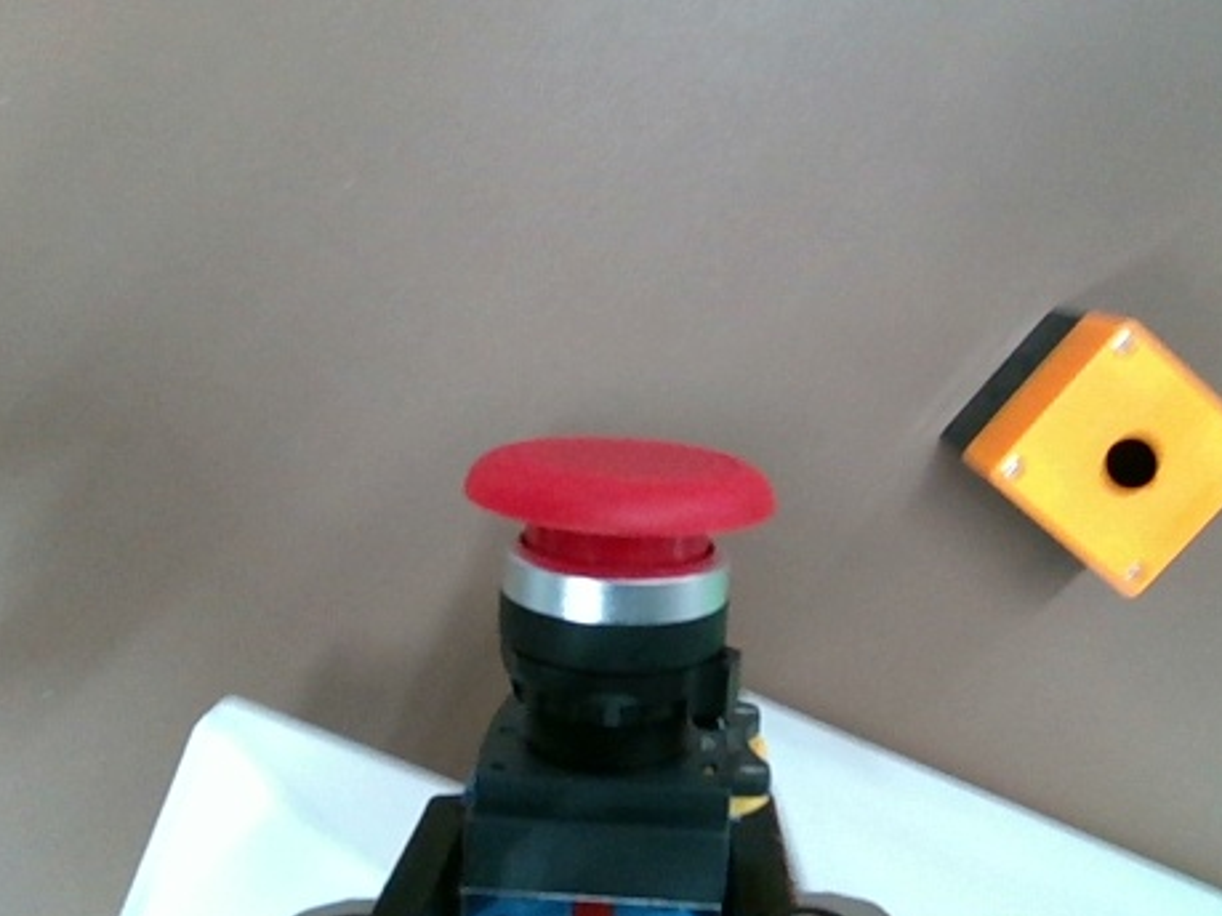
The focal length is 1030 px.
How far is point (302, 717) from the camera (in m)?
0.45
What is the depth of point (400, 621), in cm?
44.3
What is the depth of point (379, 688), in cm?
44.9
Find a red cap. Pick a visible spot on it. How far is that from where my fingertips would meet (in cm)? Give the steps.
Where the fingertips would meet: pixel (598, 845), depth ≈ 16.4 cm
Red cap: pixel (611, 507), depth ≈ 12.2 cm
Forward = object depth − fingertip depth = 12.2 − 16.4 = -4.2 cm
Right of the fingertips ≈ 0.4 cm
Down from the fingertips ≈ -5.5 cm
Distance = √(forward² + right² + down²) = √((-4.2)² + 0.4² + (-5.5)²) = 6.9 cm
